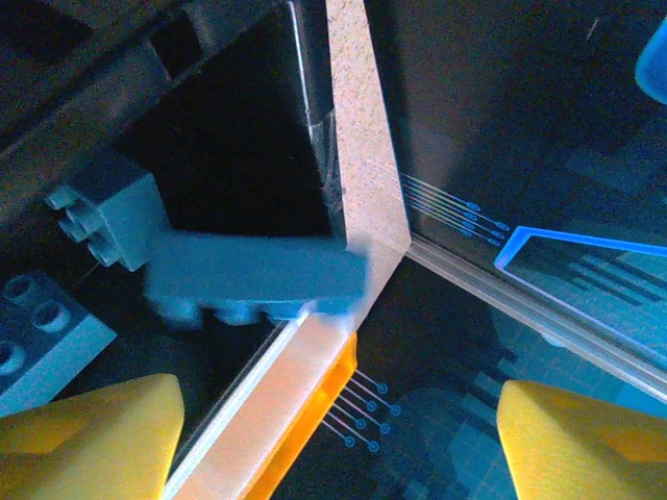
Give the 3D distance separating the point at x=250, y=91 and the point at x=405, y=481. Give it in millimeters.
Answer: They're about 742 millimetres apart.
Which of these two is further from the camera: the point at x=405, y=481, the point at x=250, y=91?
Answer: I think the point at x=405, y=481.
Report the point-to-point distance between the point at x=207, y=129 and the point at x=441, y=24. Give it in millimeters.
Answer: approx 172 millimetres
Depth difference? the point at x=548, y=367 vs. the point at x=441, y=24. Give it in millimeters.
Answer: 441 millimetres farther.
In this image, which is closer: the point at x=129, y=411 or the point at x=575, y=89?
Answer: That would be the point at x=129, y=411.
The point at x=207, y=129 is how far from the camera? Give it in millimeters.
Answer: The point at x=207, y=129 sits about 135 millimetres away.
